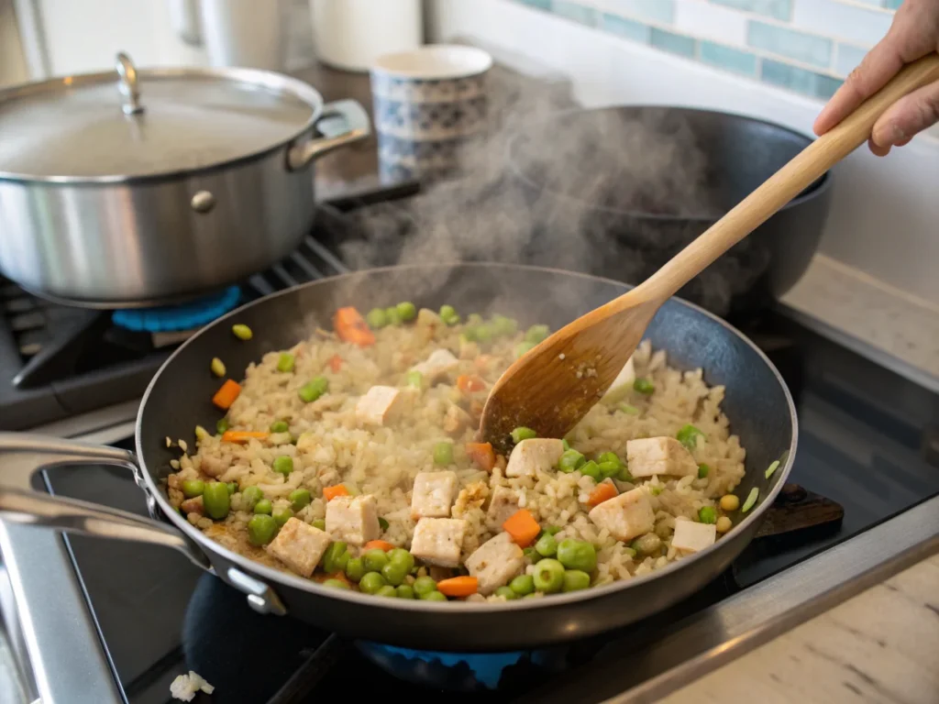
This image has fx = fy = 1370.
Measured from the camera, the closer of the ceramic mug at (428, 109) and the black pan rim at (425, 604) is the black pan rim.
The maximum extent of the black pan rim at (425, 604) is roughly 0.297 meters.
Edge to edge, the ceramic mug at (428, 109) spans 0.090 meters.
